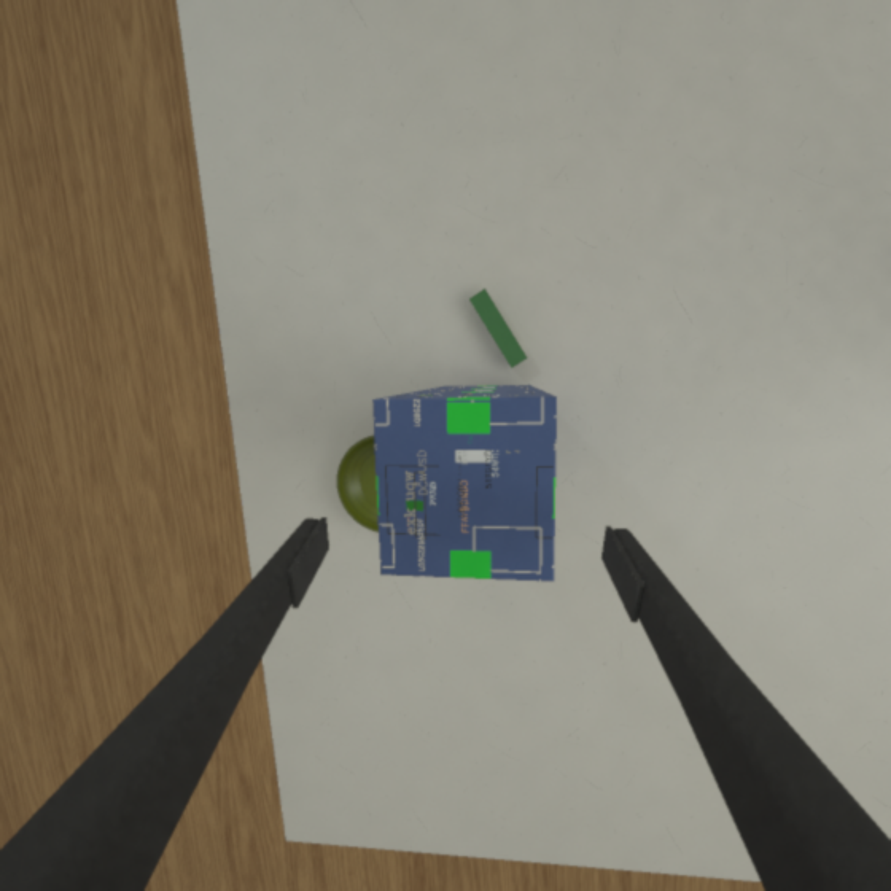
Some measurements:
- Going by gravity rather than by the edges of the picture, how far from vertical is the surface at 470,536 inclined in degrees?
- 90°
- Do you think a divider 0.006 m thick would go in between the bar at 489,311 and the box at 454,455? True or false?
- true
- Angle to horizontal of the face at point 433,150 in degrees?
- 0°
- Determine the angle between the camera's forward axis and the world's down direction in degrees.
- 12°
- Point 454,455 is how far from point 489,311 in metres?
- 0.207 m
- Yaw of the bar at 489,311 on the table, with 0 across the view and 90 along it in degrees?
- 57°
